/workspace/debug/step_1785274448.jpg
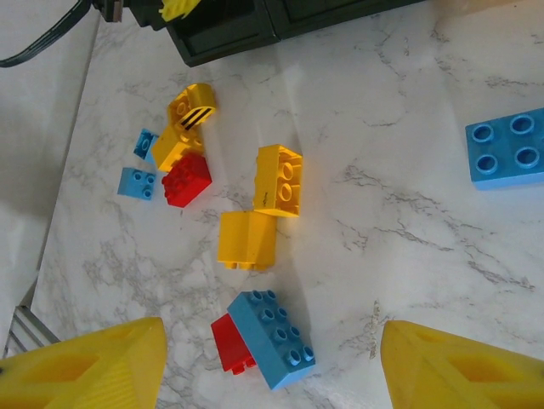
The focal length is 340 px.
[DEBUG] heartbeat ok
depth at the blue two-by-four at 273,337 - 21.7 cm
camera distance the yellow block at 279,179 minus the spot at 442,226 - 5.5 cm
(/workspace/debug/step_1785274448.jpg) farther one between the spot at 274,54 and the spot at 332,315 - The spot at 274,54
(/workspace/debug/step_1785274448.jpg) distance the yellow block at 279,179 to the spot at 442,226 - 11.2 cm
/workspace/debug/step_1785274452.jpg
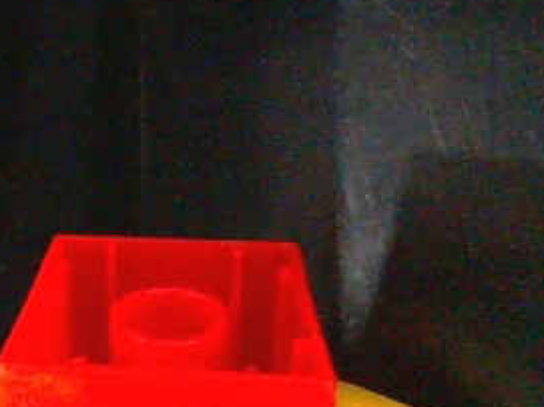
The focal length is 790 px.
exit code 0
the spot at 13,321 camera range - 12.2 cm
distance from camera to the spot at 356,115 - 15.2 cm
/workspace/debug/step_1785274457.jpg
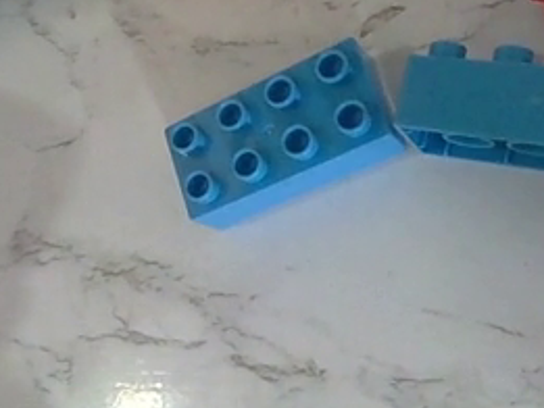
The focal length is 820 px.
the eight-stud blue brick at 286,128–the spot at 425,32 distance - 5.1 cm
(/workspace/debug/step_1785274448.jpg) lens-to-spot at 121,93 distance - 48.9 cm
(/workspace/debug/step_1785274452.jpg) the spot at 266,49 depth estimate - 15.6 cm
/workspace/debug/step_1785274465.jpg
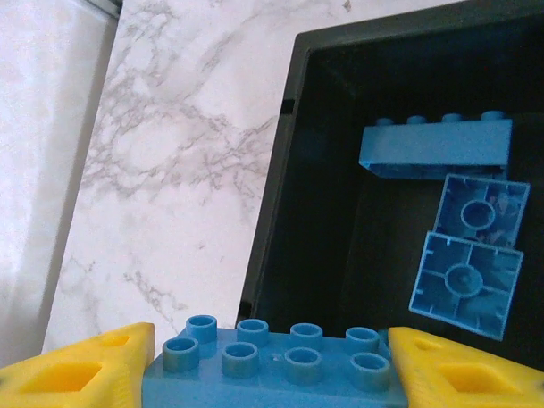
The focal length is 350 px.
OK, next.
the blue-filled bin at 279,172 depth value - 15.0 cm
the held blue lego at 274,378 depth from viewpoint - 8.3 cm
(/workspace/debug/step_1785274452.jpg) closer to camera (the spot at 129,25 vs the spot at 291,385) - The spot at 291,385
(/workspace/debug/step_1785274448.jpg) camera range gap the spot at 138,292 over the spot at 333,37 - 10.8 cm
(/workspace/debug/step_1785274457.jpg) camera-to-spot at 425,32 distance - 24.7 cm
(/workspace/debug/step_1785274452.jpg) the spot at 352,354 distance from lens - 15.7 cm
